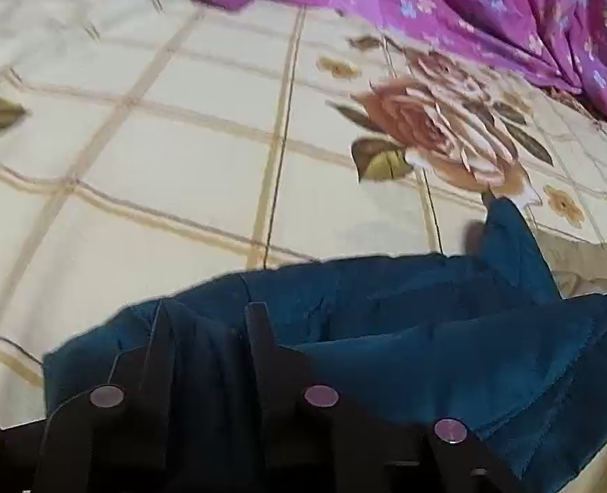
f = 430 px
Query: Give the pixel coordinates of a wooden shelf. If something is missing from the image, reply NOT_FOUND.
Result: NOT_FOUND
Query: Locate a rose-print bedspread and estimate the distance from the camera (cm). If something is missing from the image, reply NOT_FOUND.
Result: (x=75, y=151), 21 cm
